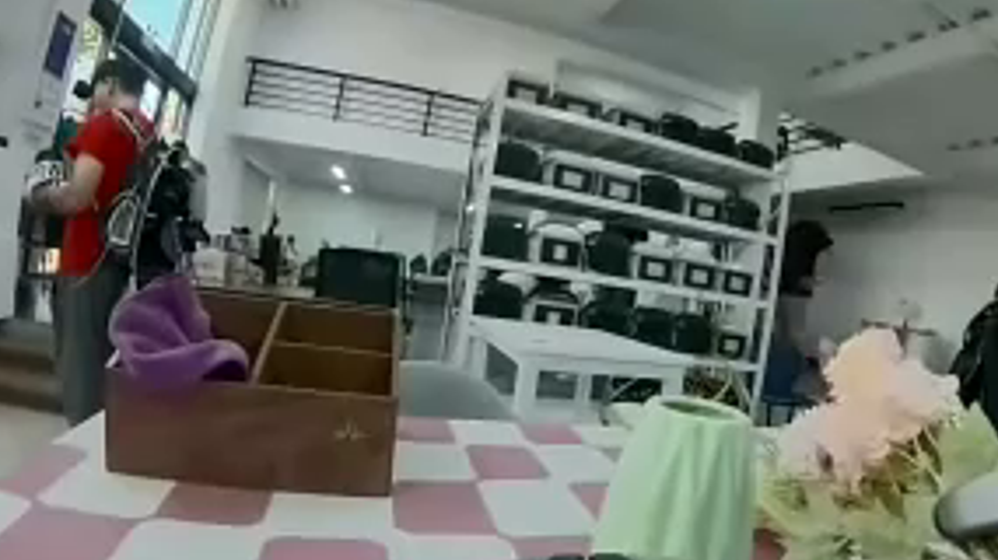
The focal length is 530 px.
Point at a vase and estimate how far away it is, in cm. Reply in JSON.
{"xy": [681, 481], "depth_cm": 16.1}
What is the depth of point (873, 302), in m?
5.618
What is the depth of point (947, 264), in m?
5.023
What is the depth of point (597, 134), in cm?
302.2
